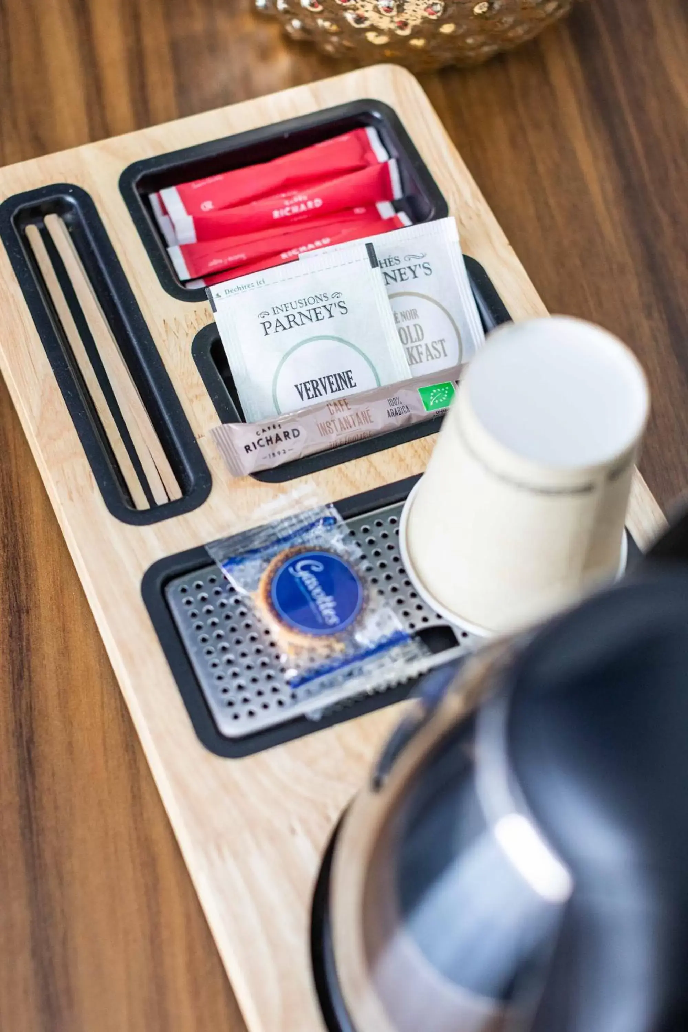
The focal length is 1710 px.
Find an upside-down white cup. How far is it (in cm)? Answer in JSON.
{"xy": [528, 478], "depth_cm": 50.2}
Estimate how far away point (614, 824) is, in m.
0.413
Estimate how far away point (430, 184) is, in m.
0.680
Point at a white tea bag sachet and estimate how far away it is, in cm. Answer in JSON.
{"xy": [309, 331], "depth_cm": 63.4}
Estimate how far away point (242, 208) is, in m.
0.681
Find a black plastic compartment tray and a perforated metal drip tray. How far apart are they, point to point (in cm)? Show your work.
Black plastic compartment tray: at (265, 150), depth ≈ 70.0 cm
Perforated metal drip tray: at (249, 651), depth ≈ 57.8 cm
Gap in the image plane ≈ 19.6 cm
Depth gap = 70.0 − 57.8 = 12.2 cm
Distance = √(gap in the image plane² + depth gap²) = √(19.6² + 12.2²) = 23.1 cm
